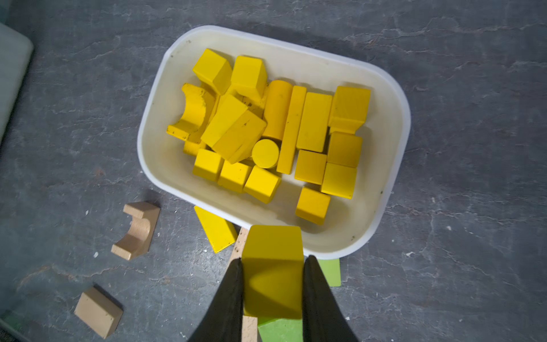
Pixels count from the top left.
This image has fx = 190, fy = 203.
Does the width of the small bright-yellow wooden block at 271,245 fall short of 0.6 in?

no

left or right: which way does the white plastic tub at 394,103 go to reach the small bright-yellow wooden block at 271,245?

left

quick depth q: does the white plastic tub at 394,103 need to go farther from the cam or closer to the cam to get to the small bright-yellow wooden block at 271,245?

closer

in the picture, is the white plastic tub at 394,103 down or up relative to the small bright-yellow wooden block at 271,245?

up

